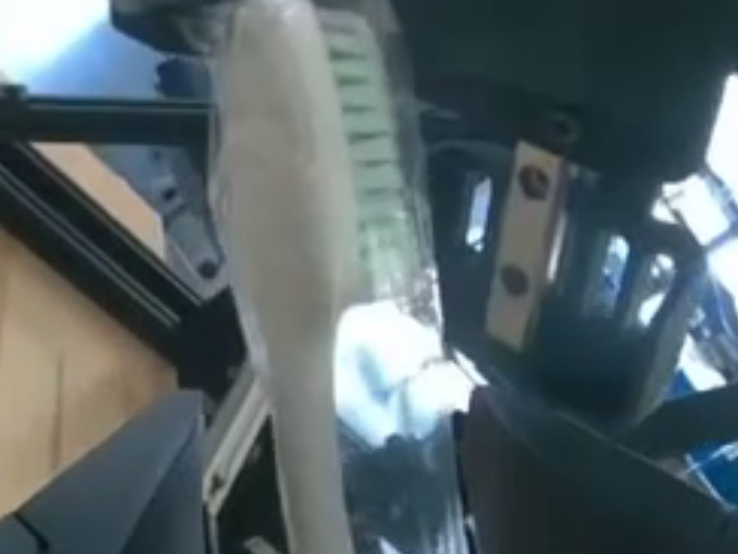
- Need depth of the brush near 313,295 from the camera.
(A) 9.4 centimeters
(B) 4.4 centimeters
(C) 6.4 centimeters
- A
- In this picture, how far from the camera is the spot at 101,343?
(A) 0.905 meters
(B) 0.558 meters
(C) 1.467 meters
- B
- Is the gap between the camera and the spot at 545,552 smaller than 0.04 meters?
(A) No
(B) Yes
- A
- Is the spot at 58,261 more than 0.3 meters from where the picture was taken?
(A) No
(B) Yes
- B
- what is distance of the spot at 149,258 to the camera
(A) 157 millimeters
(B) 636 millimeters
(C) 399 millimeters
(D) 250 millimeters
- B
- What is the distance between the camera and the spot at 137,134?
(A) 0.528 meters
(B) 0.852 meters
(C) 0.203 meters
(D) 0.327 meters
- A
